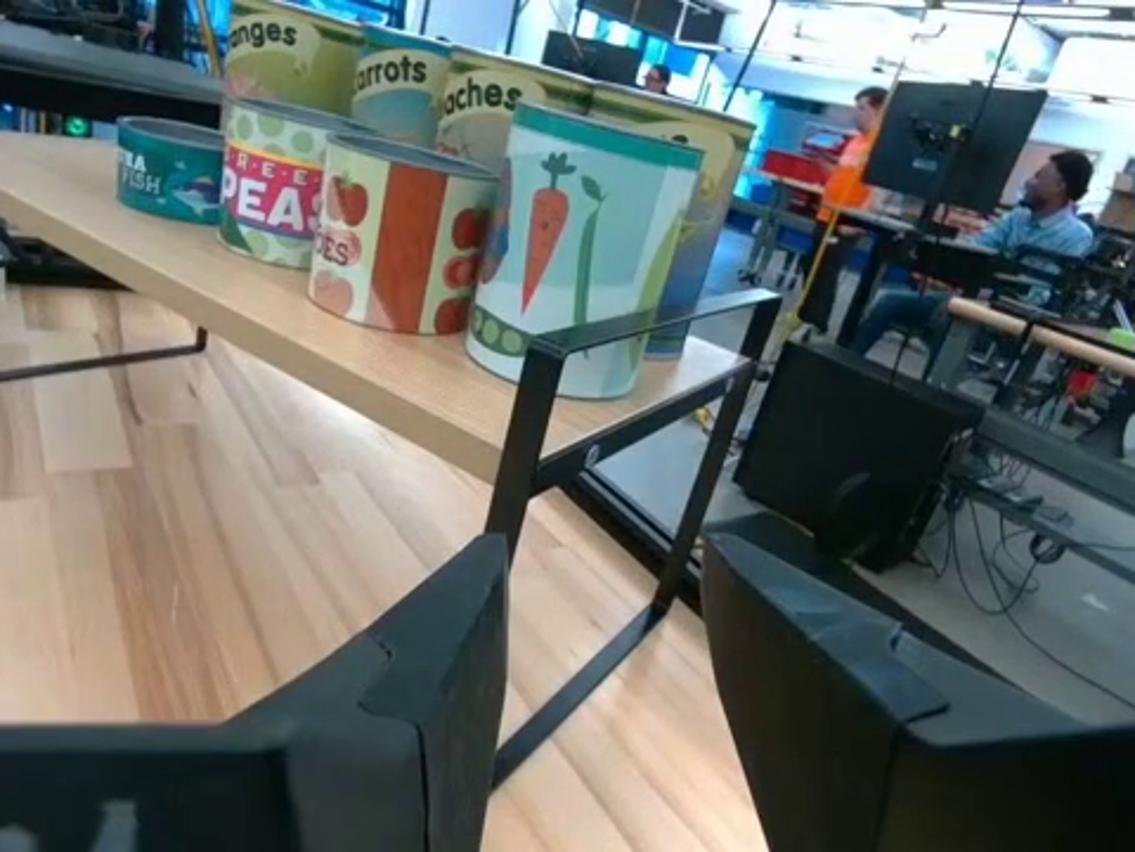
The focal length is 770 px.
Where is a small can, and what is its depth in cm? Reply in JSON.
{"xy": [403, 67], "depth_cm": 32.8}
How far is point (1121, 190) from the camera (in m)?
3.071
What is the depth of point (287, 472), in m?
0.450
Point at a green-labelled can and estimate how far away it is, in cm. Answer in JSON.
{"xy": [294, 46], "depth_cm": 33.9}
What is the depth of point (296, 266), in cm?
30.8
